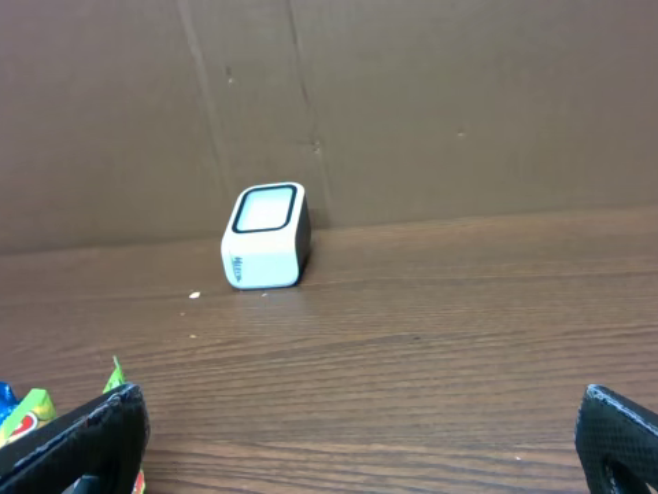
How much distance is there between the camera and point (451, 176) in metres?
0.585

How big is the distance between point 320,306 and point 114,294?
0.941 ft

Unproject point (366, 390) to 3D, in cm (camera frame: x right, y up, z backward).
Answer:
(3.0, -11.3, -35.0)

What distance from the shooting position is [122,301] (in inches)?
22.23

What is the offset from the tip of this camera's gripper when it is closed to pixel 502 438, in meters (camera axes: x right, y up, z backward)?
(0.109, -0.093, -0.192)

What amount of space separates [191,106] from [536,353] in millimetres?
531

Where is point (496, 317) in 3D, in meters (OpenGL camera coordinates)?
(0.155, -0.065, -0.399)

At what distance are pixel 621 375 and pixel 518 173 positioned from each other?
1.043 feet

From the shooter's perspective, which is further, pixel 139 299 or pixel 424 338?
pixel 139 299

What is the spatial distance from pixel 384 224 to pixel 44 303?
18.15 inches

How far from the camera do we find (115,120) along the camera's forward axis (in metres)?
0.660

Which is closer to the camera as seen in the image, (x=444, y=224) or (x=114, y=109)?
(x=444, y=224)

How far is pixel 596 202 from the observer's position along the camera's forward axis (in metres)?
0.557

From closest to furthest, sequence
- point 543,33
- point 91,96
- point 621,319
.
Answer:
1. point 621,319
2. point 543,33
3. point 91,96

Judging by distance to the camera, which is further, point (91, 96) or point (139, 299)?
point (91, 96)

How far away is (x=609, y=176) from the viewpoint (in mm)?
540

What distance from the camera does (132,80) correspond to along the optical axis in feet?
2.059

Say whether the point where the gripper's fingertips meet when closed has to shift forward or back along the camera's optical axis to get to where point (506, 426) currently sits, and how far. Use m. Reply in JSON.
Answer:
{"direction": "forward", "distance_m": 0.199}

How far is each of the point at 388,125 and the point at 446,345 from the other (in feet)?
1.028

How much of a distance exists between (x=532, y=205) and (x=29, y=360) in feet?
2.026

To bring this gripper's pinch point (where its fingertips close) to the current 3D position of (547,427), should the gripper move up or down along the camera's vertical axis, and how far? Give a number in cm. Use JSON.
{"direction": "down", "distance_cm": 8.6}

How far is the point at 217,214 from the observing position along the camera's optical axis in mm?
690

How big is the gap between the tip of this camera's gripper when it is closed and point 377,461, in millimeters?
225

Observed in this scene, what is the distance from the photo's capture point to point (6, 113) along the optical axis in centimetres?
69.6

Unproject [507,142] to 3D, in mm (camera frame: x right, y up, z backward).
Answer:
(229, 134, -551)

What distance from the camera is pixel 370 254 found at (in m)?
0.558

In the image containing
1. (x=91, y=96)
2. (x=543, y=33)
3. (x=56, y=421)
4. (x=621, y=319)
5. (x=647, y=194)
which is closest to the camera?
(x=56, y=421)
